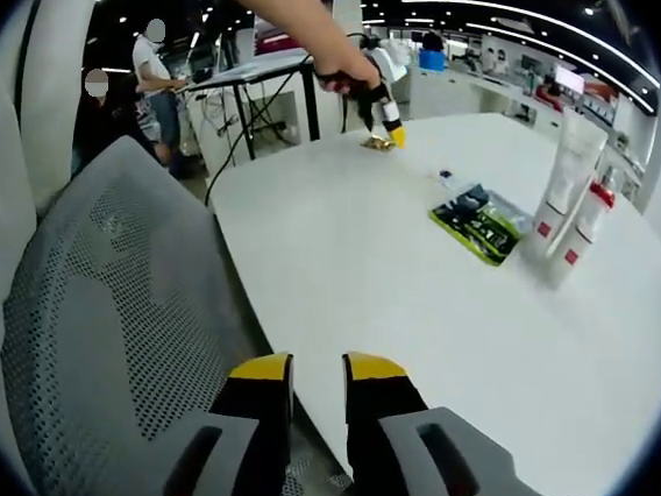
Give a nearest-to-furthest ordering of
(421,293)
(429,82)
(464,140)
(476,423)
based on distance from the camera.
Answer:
1. (476,423)
2. (421,293)
3. (464,140)
4. (429,82)

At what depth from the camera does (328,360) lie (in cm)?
18.6

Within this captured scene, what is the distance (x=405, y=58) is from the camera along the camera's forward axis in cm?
28.4

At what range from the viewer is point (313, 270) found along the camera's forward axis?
252 millimetres

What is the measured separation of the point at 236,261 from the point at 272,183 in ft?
0.533

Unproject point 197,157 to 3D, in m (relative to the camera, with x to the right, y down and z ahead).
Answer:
(-1.231, -0.846, 1.945)

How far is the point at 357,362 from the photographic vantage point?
0.100 metres

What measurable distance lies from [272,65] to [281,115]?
177.1 cm

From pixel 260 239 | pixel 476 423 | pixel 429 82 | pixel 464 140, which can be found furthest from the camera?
pixel 429 82

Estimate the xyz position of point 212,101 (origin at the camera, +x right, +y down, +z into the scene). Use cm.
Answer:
(-79.5, -100.6, 133.1)

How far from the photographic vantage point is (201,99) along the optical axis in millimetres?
1296

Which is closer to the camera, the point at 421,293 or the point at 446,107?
the point at 421,293

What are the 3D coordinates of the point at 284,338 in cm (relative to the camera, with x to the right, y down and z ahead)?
(-3.9, 7.8, 20.0)

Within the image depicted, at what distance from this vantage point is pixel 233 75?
0.388 meters

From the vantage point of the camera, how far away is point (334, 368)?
0.181 m

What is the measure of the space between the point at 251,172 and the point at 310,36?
0.254 m

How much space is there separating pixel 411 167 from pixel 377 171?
68 millimetres

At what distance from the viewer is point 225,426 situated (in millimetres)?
52

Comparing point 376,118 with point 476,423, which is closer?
point 476,423

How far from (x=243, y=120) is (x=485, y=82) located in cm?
288.1

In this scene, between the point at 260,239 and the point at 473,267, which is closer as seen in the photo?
the point at 473,267

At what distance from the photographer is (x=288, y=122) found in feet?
6.219

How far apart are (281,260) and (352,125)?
270.7cm
